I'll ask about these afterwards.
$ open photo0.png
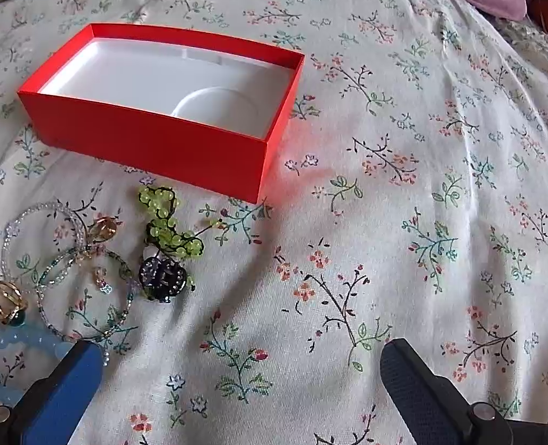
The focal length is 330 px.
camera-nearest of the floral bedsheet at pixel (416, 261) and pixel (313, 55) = The floral bedsheet at pixel (416, 261)
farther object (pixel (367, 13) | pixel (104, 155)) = Pixel (367, 13)
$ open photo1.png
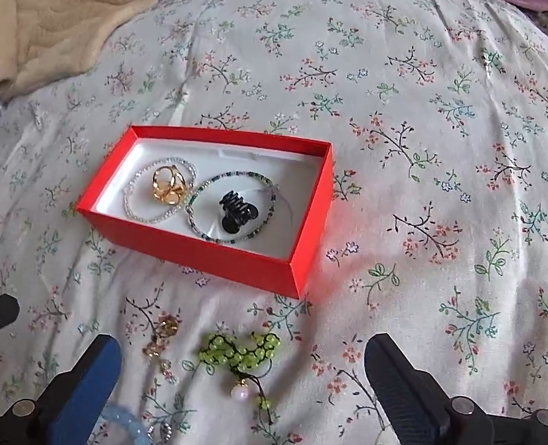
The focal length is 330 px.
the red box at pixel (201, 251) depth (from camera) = 20.9 centimetres
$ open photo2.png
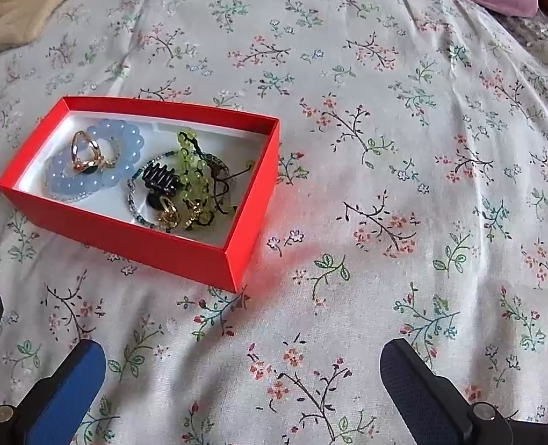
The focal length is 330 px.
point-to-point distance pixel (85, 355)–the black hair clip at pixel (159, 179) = 11.9 centimetres
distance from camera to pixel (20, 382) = 15.7 centimetres
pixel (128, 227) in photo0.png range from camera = 19.0 centimetres
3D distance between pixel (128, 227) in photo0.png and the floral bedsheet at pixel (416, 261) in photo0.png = 18.3 centimetres
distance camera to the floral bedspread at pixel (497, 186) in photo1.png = 23.0 centimetres
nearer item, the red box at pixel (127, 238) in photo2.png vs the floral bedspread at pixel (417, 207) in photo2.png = The red box
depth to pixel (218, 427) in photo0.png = 14.0 centimetres
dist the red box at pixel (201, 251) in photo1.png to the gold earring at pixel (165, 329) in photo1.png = 7.0 centimetres
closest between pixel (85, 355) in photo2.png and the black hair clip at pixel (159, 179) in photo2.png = Pixel (85, 355) in photo2.png
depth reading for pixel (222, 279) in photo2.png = 18.0 centimetres
